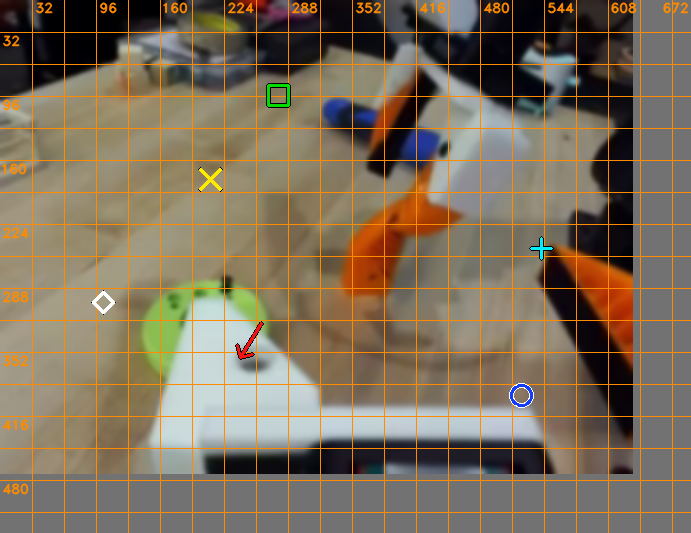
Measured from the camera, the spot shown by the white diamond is 36.9 centimeters away.
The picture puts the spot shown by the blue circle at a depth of 34.7 centimeters.
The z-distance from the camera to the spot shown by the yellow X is 52.4 centimeters.
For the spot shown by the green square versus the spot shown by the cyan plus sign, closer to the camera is the spot shown by the cyan plus sign.
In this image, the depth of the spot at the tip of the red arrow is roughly 16.1 centimeters.
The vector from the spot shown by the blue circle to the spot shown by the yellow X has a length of 36.5 centimeters.
